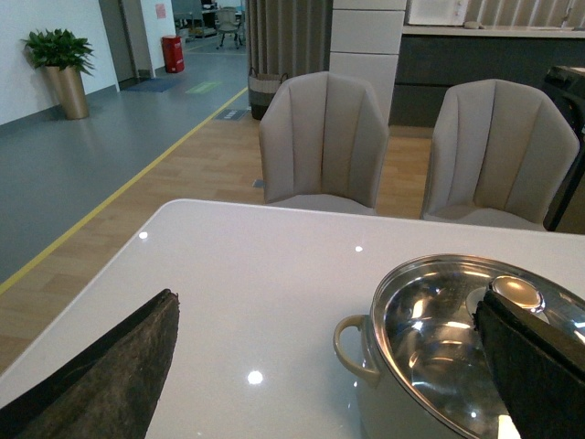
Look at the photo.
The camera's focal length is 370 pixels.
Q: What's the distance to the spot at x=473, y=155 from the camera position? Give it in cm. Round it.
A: About 133 cm from the camera.
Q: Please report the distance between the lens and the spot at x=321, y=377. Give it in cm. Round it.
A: Around 47 cm.
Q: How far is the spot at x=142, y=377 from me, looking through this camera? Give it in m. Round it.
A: Maybe 0.08 m.
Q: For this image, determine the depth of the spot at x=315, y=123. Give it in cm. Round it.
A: That's 141 cm.
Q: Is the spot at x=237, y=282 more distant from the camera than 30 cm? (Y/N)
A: Y
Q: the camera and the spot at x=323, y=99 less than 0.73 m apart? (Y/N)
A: N
